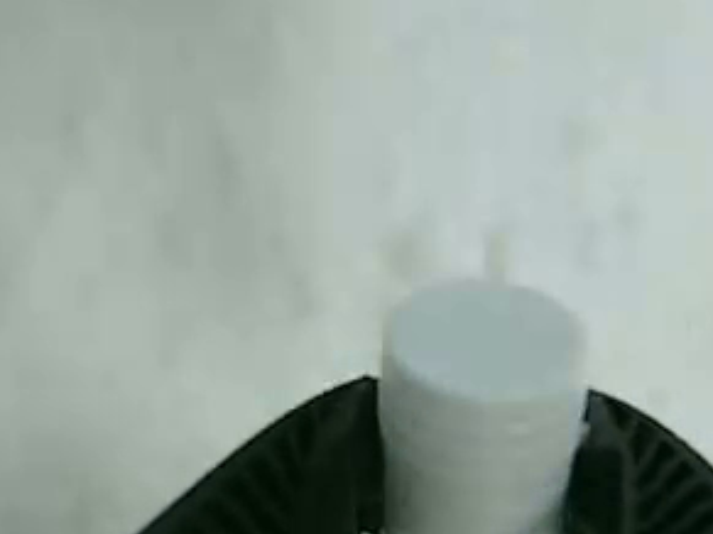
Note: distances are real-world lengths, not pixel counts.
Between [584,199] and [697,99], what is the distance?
32mm

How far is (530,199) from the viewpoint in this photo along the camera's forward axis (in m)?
0.235

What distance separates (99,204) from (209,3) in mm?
49

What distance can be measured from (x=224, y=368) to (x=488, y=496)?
137 millimetres

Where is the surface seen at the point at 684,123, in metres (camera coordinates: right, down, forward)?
(0.070, -0.031, 0.229)

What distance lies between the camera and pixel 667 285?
0.235m

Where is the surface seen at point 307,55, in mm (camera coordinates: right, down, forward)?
(-10, -44, 235)

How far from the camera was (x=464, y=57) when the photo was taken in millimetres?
231

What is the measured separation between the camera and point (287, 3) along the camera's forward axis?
0.765 feet

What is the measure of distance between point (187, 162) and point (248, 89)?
0.81 inches

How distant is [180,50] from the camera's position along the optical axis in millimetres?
238

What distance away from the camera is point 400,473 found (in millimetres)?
125

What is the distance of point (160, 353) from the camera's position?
251mm

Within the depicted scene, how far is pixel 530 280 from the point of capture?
0.238 metres

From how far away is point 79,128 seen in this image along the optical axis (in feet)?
0.800

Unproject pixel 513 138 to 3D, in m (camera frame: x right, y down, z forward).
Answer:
(0.033, -0.027, 0.233)

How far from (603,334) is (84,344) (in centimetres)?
11.3

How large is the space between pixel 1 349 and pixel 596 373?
0.130 m
